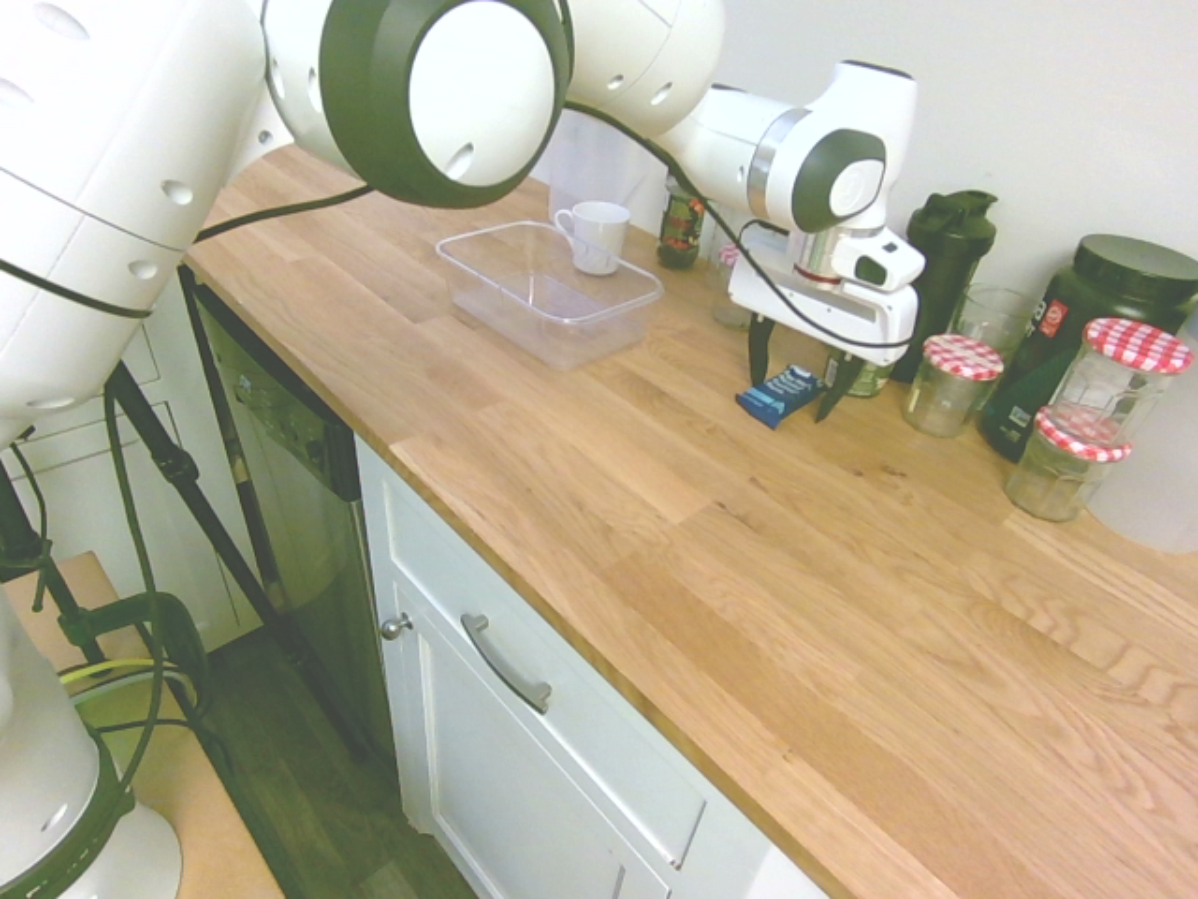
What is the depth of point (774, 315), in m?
0.776
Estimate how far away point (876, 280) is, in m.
0.665
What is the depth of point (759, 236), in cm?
76.7
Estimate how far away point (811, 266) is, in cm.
69.4
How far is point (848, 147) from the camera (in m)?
0.566
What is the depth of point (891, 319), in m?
0.678
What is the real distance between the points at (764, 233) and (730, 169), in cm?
16.2
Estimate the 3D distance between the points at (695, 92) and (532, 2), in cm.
16.7
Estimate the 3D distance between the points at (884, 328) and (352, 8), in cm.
56.1
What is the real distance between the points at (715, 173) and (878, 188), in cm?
13.7
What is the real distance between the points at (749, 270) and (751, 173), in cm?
18.4
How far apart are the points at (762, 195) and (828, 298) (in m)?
0.168
